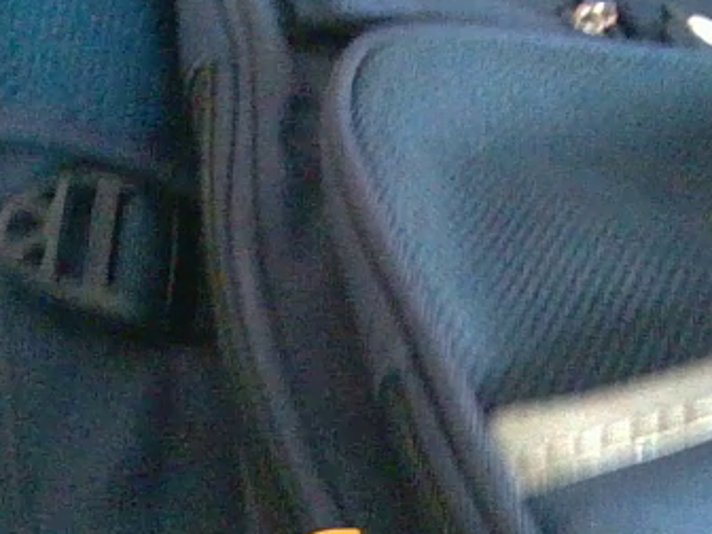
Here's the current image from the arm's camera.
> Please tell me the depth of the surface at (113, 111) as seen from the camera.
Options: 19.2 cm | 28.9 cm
19.2 cm
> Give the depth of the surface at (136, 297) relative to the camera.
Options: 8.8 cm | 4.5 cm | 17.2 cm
17.2 cm
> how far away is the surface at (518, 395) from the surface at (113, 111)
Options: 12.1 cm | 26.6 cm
12.1 cm
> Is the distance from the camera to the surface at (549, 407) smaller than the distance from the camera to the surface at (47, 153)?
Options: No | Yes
Yes
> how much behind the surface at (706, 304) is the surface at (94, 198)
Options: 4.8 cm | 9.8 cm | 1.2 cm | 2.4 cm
4.8 cm
